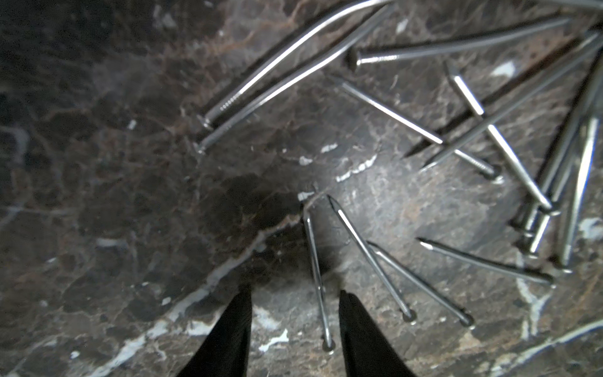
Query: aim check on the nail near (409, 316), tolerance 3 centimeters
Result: nope
